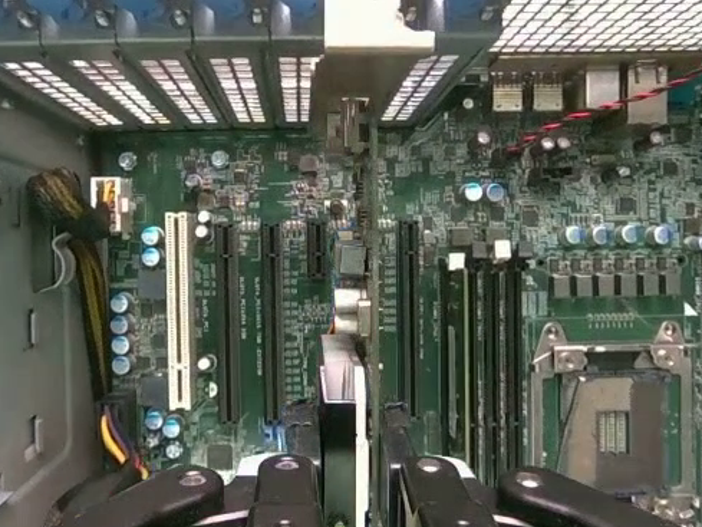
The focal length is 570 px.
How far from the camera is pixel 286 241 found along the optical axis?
10.13 inches

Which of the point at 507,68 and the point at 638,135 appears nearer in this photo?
the point at 507,68

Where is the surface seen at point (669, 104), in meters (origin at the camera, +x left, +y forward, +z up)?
(-0.144, 0.263, 0.072)

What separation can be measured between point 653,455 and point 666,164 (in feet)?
0.446

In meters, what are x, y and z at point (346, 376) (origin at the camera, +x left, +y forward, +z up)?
(0.001, 0.142, -0.028)

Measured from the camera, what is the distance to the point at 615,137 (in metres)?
0.264

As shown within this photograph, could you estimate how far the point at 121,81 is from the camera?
177 millimetres

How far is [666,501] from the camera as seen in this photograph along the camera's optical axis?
27.1 cm

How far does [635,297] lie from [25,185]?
263 millimetres

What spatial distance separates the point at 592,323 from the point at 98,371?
22.6cm

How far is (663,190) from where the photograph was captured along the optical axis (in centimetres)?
27.1

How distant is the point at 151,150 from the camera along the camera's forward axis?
0.251m

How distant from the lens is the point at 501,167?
0.864 ft

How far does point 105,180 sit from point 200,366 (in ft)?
0.290

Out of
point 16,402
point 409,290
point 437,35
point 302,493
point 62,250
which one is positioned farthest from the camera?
point 409,290

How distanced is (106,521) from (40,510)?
0.142m

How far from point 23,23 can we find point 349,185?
148mm

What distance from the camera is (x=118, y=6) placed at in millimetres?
135

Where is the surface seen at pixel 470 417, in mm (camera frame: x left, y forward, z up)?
(-54, 263, -70)

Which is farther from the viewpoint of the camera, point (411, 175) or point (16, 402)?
point (411, 175)

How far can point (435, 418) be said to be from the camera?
0.262 meters

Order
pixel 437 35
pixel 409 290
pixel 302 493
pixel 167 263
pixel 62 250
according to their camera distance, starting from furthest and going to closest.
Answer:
pixel 409 290 → pixel 167 263 → pixel 62 250 → pixel 437 35 → pixel 302 493

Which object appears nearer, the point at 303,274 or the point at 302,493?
the point at 302,493
